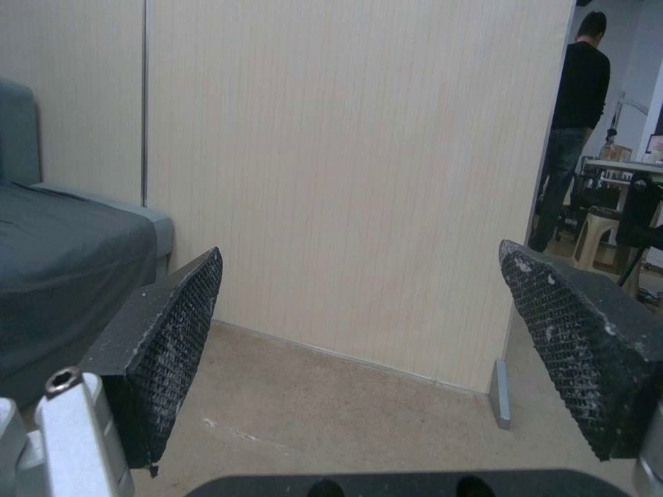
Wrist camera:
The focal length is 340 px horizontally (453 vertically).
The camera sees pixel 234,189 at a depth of 112.1 cm.
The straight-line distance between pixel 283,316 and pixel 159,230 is 45.9 cm.
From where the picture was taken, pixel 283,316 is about 116.9 cm away.
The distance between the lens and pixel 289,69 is 102.3 cm.
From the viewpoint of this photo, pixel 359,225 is 106.5 cm away.
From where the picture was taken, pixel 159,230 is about 109.7 cm away.
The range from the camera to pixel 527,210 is 97.9 cm.
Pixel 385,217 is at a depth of 104.7 cm.
